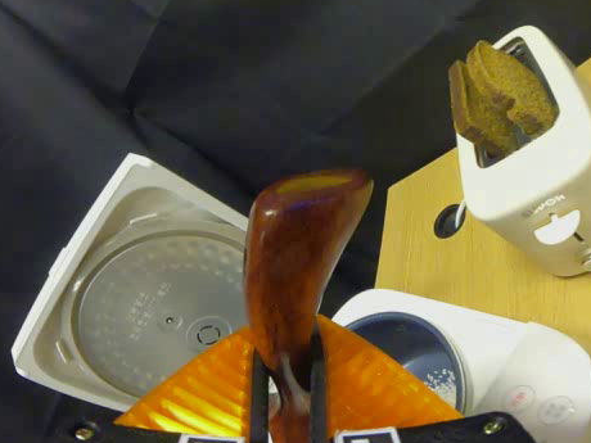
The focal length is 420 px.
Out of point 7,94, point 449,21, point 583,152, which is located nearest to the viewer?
point 583,152

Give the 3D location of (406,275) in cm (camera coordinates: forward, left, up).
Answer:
(63.5, -17.3, -10.1)

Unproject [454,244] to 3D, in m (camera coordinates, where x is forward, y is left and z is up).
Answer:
(0.573, -0.228, -0.045)

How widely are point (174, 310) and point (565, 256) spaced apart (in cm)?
34.2

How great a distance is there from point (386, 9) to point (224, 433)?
2.136 feet

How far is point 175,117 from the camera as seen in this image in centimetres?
88.1

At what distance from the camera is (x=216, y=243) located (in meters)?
0.344

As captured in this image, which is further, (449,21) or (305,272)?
(449,21)

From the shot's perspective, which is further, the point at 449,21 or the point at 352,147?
the point at 352,147

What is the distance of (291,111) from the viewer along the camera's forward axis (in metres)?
0.778

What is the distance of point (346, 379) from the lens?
10.9cm

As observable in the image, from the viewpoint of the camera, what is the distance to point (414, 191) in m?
0.736

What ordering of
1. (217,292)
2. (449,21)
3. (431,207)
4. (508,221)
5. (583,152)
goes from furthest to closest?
1. (431,207)
2. (449,21)
3. (217,292)
4. (508,221)
5. (583,152)

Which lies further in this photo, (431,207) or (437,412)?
(431,207)

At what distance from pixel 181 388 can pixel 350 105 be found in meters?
0.709

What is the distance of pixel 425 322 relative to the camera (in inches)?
11.64

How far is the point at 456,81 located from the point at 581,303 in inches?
11.42

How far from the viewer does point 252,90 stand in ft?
2.498

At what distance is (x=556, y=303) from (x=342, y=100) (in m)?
0.542

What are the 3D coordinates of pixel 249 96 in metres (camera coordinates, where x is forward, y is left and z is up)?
(0.776, 0.089, 0.274)

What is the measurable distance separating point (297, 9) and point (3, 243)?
0.844m

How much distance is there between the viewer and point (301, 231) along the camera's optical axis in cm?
9.3

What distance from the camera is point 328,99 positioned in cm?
73.4
